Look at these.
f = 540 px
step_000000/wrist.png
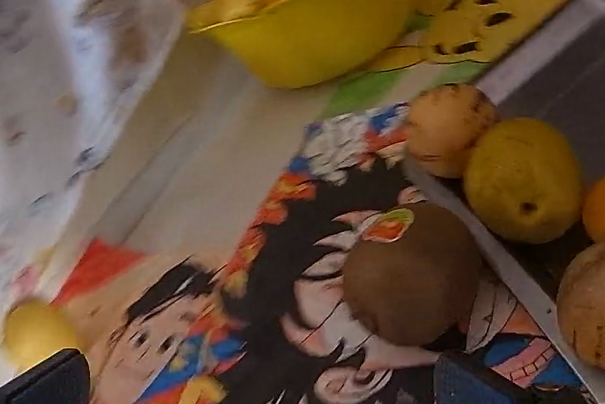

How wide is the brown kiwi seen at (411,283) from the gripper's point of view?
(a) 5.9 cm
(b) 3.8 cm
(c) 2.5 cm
(a) 5.9 cm

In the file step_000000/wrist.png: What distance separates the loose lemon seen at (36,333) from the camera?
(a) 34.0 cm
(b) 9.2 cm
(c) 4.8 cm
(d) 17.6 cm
(a) 34.0 cm

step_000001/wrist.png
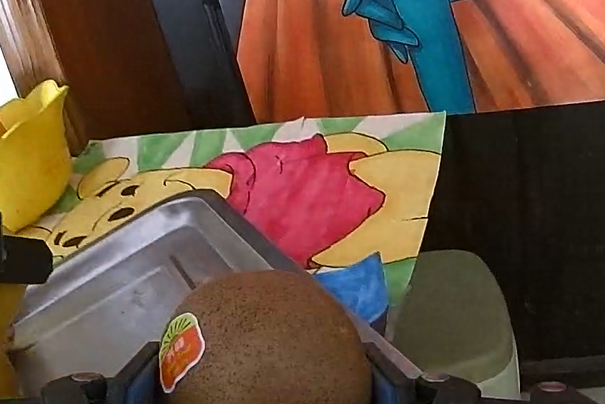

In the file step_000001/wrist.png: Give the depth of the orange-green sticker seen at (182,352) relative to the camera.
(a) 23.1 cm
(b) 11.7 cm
(b) 11.7 cm

